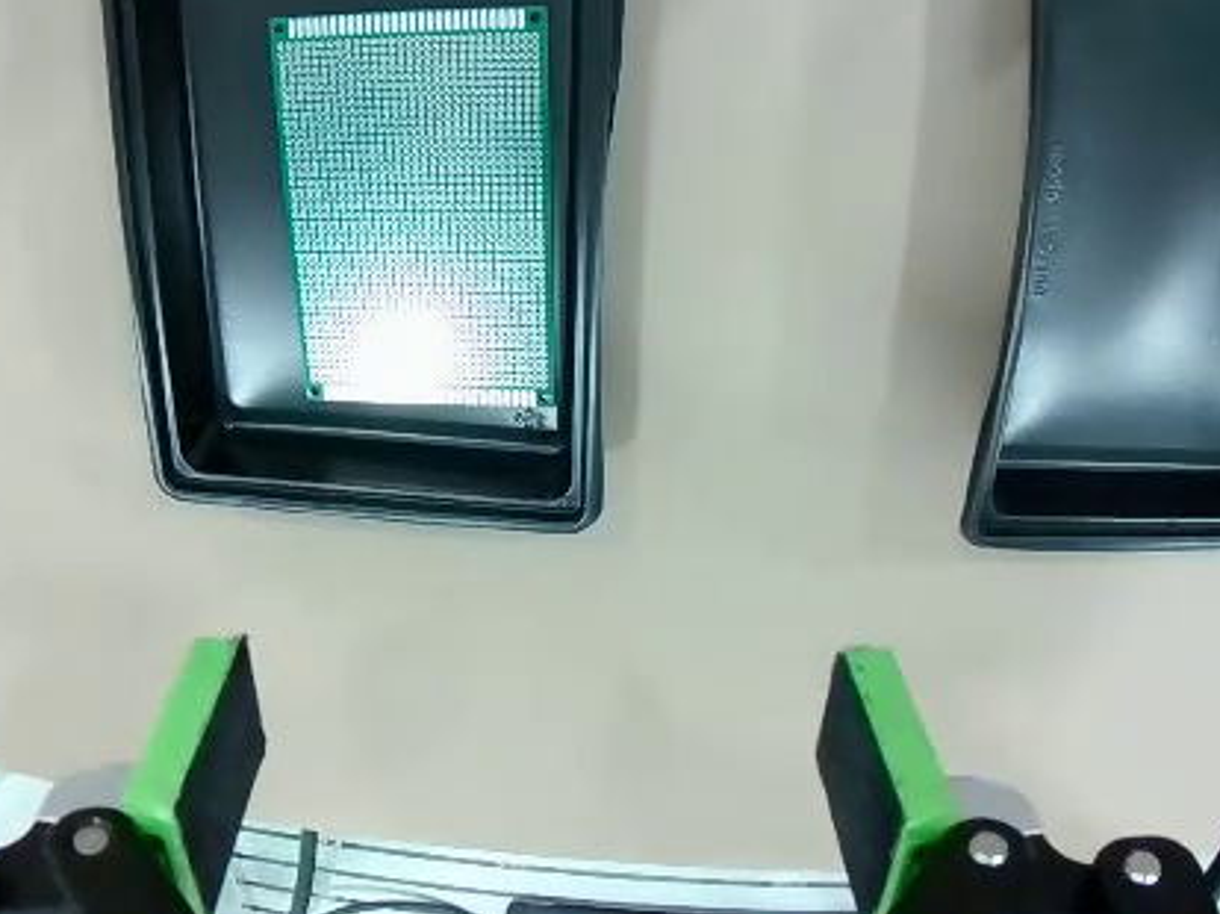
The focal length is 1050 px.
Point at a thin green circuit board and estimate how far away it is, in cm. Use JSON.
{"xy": [411, 110], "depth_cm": 29.1}
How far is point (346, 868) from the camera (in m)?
0.634
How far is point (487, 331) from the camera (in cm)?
31.7
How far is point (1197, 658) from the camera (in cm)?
33.3
